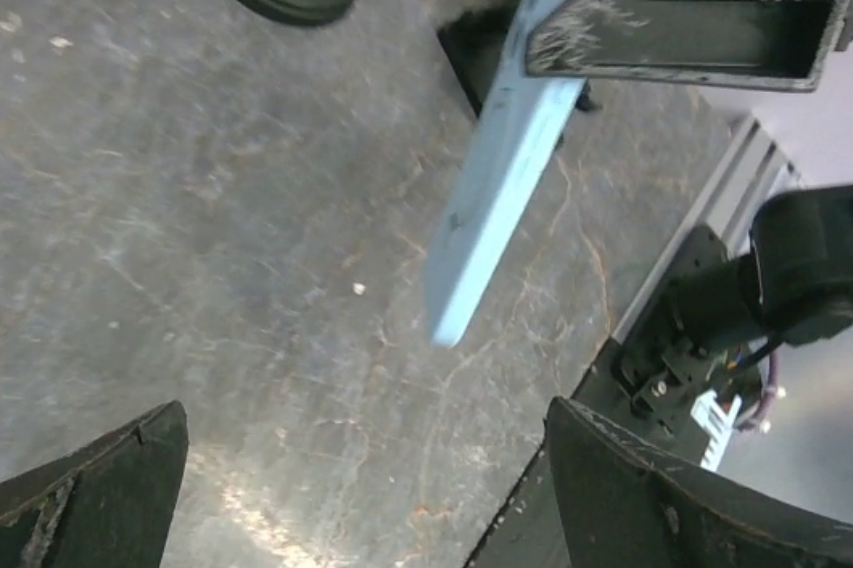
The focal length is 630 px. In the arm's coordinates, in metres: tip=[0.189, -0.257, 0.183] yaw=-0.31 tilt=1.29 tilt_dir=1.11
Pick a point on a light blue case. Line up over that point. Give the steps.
Light blue case: pixel (527, 110)
Going straight down, the gripper lands at: (205, 501)
Gap right in the picture ≈ 0.060 m
Gap up in the picture ≈ 0.113 m
Picture right, in the arm's axes = (cos(yaw), sin(yaw)) = (cos(-0.31), sin(-0.31)) = (0.952, -0.305)
Picture up, in the arm's axes = (-sin(yaw), cos(yaw)) = (0.305, 0.952)
Move = gap right × picture right + gap up × picture up = 0.060 × (0.952, -0.305) + 0.113 × (0.305, 0.952) = (0.092, 0.089) m
Goal = tip + move = (0.189, -0.257) + (0.092, 0.089) = (0.281, -0.168) m
Length of the move = √(0.092² + 0.089²) = 0.128 m
Lined up to begin with (within 0.02 m)? 0.128 ≥ 0.02, so no
